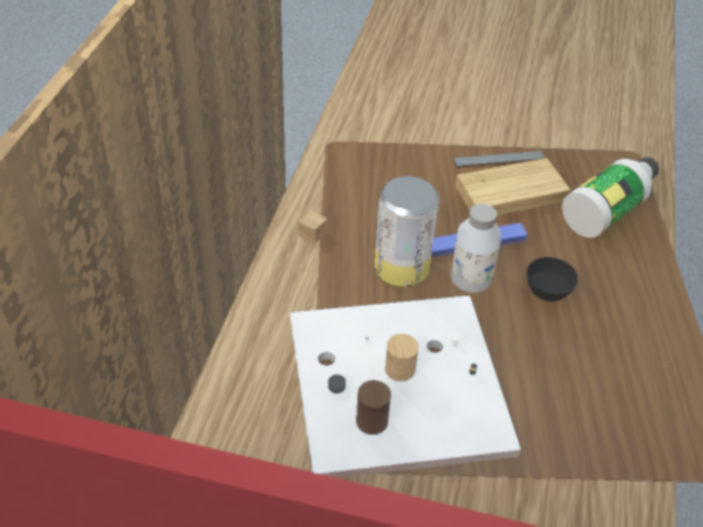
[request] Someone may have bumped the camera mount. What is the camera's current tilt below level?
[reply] 45°.
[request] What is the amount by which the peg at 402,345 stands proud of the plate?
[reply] 40 mm.
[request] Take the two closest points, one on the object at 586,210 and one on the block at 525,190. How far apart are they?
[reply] 17 mm.
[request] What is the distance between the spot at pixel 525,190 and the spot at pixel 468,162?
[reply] 98 mm.
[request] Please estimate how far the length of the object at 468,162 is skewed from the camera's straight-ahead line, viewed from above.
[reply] 79°.
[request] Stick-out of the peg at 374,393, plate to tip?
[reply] 48 mm.
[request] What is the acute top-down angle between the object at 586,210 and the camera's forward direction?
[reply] 46°.
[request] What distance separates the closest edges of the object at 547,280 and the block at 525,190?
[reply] 106 mm.
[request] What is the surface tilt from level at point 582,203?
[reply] 89°.
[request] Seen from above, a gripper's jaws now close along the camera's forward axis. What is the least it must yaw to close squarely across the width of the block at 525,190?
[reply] 18°.
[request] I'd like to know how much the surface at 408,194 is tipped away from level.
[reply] 0°.
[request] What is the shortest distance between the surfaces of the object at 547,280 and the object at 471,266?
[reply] 37 mm.
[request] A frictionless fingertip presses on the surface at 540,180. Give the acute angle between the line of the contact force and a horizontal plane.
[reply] 90°.
